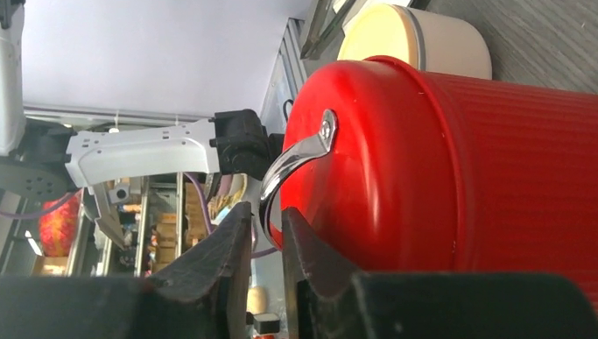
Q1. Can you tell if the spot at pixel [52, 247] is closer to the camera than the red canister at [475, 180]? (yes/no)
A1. no

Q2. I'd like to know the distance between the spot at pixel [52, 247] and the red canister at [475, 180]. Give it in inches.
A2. Approximately 167.4in.

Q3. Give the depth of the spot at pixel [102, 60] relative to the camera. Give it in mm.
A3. The depth is 737mm.

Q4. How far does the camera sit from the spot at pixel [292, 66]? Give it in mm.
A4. It's roughly 706mm from the lens.

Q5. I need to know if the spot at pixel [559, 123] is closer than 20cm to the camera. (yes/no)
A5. yes

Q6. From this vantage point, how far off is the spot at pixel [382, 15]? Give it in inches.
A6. 10.6in.

